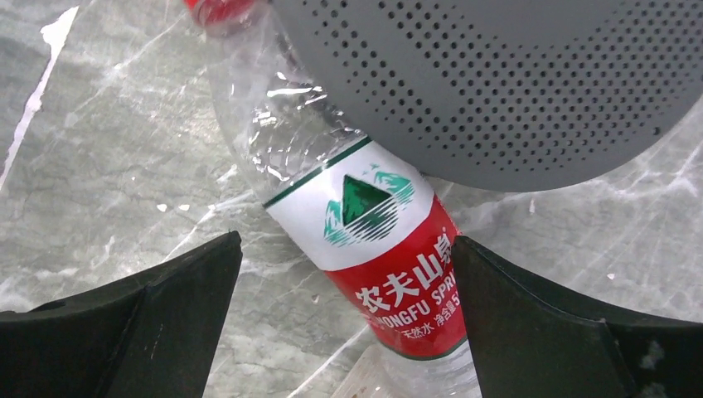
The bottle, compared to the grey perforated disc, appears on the left side in the image.
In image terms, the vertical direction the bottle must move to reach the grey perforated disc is up.
